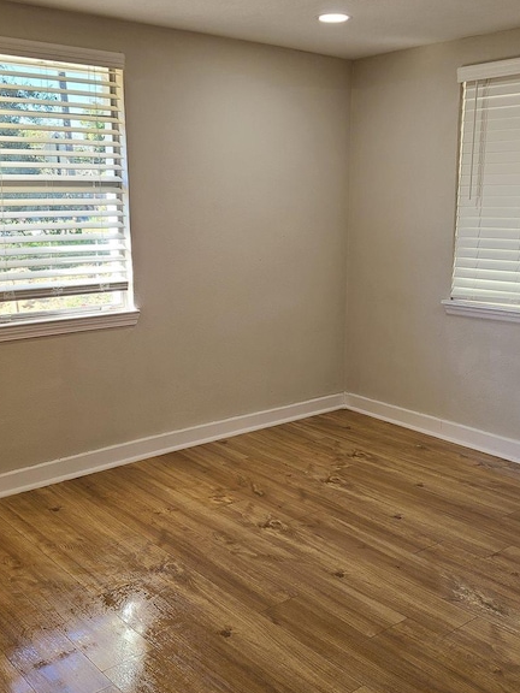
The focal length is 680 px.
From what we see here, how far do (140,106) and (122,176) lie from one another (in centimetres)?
40

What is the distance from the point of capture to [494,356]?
13.4 feet

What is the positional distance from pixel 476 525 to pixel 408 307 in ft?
5.62

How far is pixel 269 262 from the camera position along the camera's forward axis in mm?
4507

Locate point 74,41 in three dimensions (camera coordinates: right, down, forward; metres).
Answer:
(-0.95, -1.56, 3.47)

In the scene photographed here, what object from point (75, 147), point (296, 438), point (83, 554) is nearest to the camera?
point (83, 554)

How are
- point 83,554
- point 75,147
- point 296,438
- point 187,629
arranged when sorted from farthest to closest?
1. point 296,438
2. point 75,147
3. point 83,554
4. point 187,629

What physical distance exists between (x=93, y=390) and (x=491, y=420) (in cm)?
239

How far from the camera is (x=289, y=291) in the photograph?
183 inches

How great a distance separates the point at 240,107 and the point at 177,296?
1.23 metres

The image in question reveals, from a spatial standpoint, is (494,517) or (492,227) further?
(492,227)

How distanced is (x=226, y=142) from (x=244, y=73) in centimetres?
44

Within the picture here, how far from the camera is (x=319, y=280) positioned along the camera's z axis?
4815mm

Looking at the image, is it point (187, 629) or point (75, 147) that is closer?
point (187, 629)

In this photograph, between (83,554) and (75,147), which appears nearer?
(83,554)

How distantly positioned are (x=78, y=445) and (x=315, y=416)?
5.83 feet

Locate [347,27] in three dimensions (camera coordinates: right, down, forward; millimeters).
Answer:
(477, -1745, 3689)

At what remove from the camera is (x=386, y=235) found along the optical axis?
464 cm

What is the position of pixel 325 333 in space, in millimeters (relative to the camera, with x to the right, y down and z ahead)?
(477, -93, 4933)

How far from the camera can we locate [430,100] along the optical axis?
4222mm

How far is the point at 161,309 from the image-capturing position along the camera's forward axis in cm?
405

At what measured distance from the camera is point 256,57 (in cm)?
419

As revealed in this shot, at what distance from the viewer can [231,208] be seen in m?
4.25
